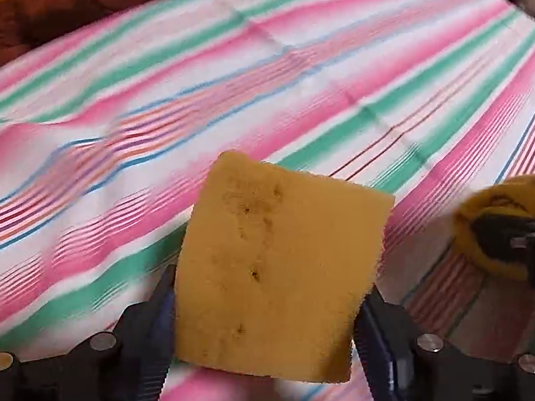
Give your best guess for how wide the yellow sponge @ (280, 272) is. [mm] around 55 millimeters
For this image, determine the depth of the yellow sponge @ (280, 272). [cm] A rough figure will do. around 10 centimeters
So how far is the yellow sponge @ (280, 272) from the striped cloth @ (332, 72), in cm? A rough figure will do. around 19 centimeters
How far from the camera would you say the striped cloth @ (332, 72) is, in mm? around 255 millimeters
